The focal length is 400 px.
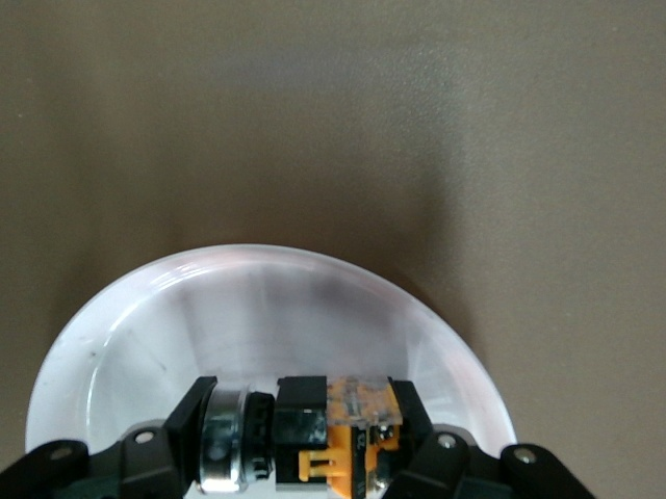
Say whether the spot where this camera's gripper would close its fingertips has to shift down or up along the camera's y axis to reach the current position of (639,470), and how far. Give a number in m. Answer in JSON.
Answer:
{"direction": "down", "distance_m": 0.026}

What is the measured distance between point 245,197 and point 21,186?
89 mm

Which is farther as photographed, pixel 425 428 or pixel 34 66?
pixel 34 66

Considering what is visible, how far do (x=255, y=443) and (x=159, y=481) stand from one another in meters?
0.040

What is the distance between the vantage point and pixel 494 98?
135 mm

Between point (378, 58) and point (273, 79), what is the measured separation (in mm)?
37

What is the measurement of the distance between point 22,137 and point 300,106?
107 mm

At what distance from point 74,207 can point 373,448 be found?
140 mm

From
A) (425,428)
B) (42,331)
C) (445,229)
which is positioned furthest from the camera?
(42,331)

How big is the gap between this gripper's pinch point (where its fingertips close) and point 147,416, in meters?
0.067

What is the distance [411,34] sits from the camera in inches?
5.25

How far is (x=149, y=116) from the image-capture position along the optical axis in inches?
5.74

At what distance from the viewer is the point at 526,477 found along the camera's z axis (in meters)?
0.096

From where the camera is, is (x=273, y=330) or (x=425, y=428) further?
(x=273, y=330)

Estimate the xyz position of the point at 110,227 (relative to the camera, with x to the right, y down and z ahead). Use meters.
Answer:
(-0.087, -0.009, 0.155)

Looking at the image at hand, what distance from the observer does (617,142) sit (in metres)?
0.134

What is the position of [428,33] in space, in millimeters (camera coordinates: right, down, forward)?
(31, -72, 133)

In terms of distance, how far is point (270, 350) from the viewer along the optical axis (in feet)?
0.505

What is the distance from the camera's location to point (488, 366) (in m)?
0.153

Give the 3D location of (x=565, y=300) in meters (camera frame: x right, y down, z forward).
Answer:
(0.084, 0.018, 0.146)

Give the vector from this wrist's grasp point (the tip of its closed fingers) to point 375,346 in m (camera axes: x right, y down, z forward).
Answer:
(0.025, -0.025, -0.016)

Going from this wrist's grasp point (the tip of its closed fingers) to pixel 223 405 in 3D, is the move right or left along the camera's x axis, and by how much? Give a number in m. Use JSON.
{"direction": "left", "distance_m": 0.025}

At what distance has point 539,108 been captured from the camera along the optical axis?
0.441 ft

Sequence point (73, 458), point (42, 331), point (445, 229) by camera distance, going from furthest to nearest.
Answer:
point (42, 331) → point (445, 229) → point (73, 458)

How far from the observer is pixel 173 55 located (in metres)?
0.141

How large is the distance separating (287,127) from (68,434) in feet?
0.491

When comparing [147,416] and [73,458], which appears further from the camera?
[147,416]
